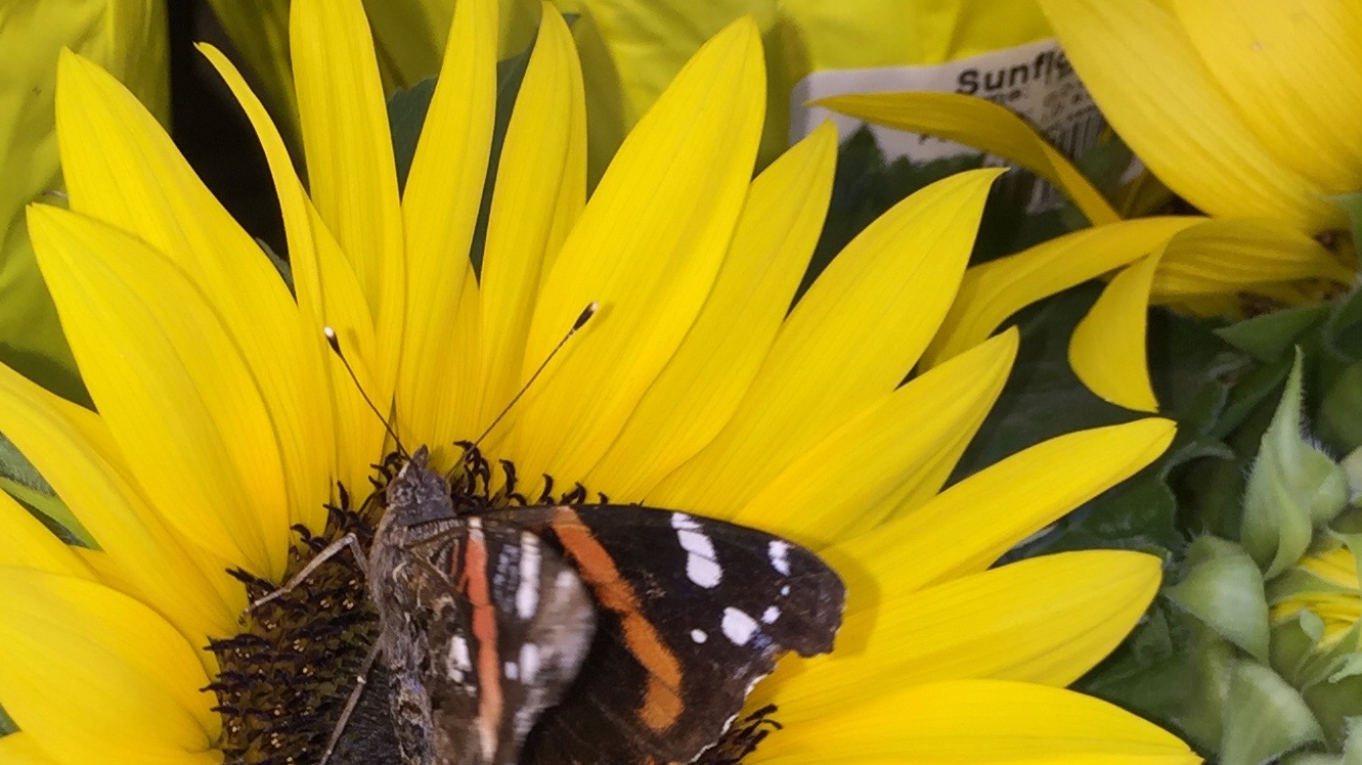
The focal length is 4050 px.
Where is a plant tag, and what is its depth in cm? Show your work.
Position in the image: (965, 80)
Edges: (794, 97), (1095, 106)
Span in pixels = √((1095 − 794)² + (106 − 97)²) = 301 px
Physical span ≈ 2.8 cm
Depth = focal length × physical span ÷ span in pixels = 4050 × 2.8 ÷ 301 = 37.7 cm
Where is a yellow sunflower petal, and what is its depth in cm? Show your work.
Position in the image: (204, 251)
Edges: (62, 56), (331, 497)
Span in pixels = √((331 − 62)² + (497 − 56)²) = 517 px
Physical span ≈ 4.0 cm
Depth = focal length × physical span ÷ span in pixels = 4050 × 4.0 ÷ 517 = 31.3 cm
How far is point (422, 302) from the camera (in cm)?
33.4
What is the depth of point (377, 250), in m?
0.33
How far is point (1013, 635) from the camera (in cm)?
33.8
